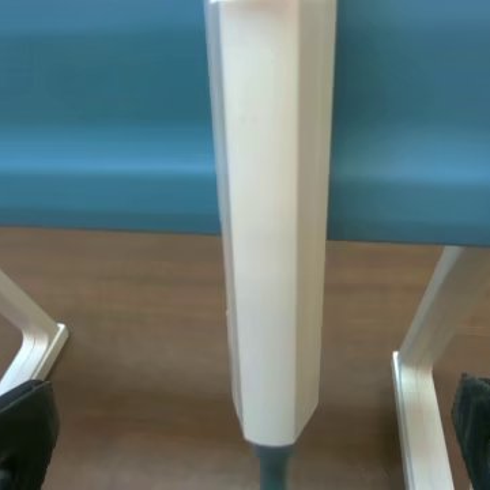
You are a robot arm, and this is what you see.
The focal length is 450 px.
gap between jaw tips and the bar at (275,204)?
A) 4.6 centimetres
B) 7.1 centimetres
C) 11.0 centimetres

A) 4.6 centimetres

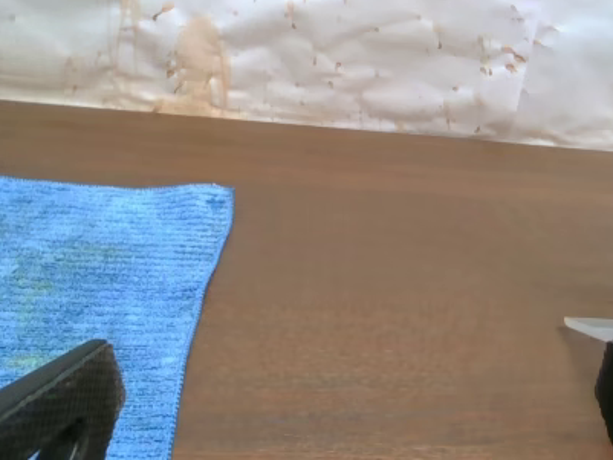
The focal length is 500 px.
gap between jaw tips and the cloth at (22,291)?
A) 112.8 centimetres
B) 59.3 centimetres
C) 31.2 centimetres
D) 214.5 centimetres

C) 31.2 centimetres

